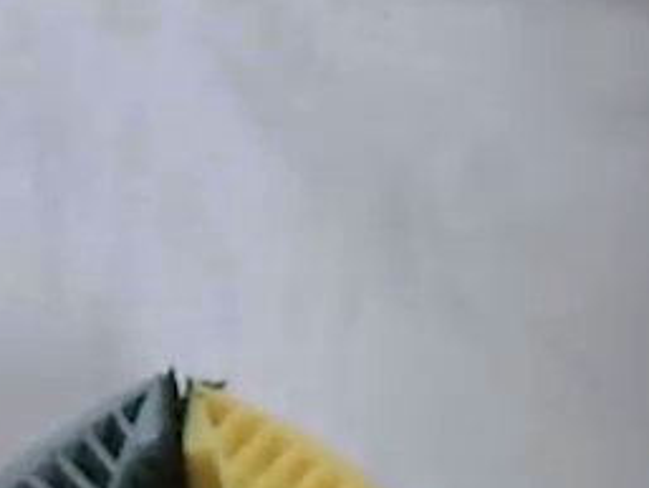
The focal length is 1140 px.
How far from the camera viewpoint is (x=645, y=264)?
0.165 m

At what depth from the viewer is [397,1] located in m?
0.180

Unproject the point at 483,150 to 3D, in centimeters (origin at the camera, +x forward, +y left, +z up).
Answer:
(17.2, -2.4, 1.4)

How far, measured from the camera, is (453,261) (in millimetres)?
166

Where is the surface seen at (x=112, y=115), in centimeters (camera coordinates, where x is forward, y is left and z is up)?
(17.5, 3.3, 2.0)

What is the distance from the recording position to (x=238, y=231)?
169 mm

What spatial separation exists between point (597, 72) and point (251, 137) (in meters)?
0.053

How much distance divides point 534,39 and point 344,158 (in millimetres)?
35

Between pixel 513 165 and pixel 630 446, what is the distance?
0.140 ft

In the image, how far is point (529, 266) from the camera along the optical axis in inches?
6.53

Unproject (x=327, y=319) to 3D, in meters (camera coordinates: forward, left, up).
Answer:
(0.164, 0.000, -0.011)

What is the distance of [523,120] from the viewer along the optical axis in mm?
173

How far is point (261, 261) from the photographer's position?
0.167 meters

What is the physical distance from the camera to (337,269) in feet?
0.546

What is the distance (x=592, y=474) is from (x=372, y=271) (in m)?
0.040

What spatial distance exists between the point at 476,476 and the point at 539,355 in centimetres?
1.9

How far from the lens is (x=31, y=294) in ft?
0.546
